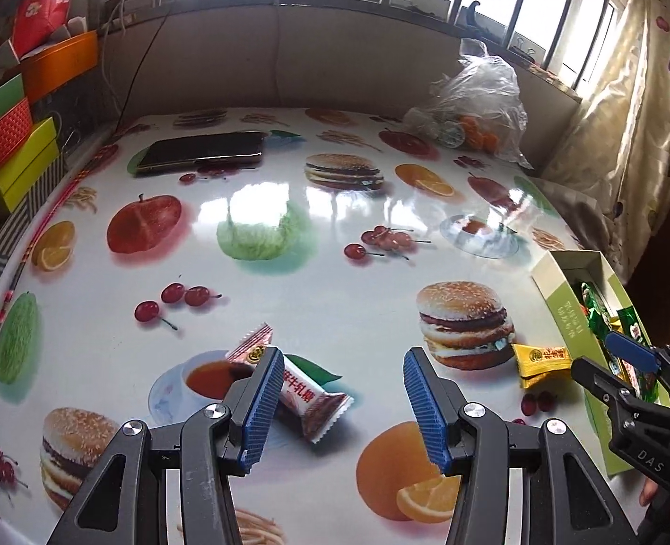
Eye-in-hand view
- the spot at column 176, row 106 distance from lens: 40.9 centimetres
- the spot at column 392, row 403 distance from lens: 16.6 centimetres
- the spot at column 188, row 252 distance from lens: 21.8 centimetres
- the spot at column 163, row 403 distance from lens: 14.3 centimetres
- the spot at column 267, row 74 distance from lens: 42.2 centimetres
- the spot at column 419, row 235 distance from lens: 27.1 centimetres
